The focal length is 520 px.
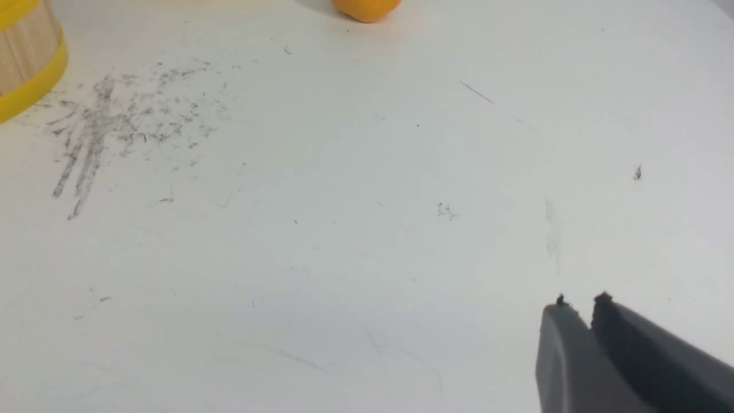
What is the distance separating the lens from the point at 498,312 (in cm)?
25.1

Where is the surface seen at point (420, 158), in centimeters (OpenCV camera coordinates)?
(3.3, -3.5, 33.0)

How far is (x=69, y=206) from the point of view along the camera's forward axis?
271mm

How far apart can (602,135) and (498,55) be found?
0.398 ft

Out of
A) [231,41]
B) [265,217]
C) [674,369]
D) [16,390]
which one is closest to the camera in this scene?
[674,369]

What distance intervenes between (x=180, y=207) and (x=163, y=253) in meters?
0.03

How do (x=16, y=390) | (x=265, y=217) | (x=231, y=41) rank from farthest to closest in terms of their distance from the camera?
(x=231, y=41) > (x=265, y=217) > (x=16, y=390)

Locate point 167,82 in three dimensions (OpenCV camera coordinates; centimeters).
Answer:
(-13.9, -9.1, 36.2)

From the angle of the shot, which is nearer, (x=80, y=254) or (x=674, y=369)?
(x=674, y=369)

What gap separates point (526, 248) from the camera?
28.2 cm

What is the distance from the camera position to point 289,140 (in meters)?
0.33

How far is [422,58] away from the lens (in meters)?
0.43

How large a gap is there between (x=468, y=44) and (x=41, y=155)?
334 millimetres

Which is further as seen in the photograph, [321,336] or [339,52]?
[339,52]

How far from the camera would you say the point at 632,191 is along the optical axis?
326 mm

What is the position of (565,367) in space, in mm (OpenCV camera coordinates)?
(34, 27, 91)

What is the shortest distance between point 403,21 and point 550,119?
0.17 meters

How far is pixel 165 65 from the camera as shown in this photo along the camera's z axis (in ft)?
1.24

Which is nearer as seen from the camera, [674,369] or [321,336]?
[674,369]

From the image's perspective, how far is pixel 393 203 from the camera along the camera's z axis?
29.8 cm

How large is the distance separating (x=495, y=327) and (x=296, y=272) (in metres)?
0.10

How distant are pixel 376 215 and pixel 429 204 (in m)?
0.03

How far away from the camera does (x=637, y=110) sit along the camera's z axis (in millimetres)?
399
